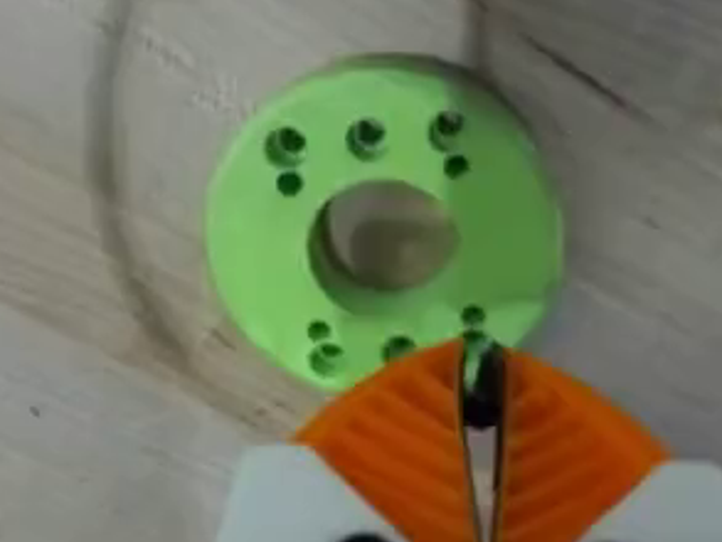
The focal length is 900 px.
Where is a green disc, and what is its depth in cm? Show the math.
Location: (380, 124)
Edges: (210, 260), (542, 174)
Span in the image = √((542 − 210)² + (260 − 174)²) = 343 px
Real span ≈ 8.4 cm
Distance from the camera = focal length × real span ÷ span in the image = 900 × 8.4 ÷ 343 = 22.0 cm
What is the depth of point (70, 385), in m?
0.262
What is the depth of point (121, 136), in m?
0.228
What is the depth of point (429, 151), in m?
0.210
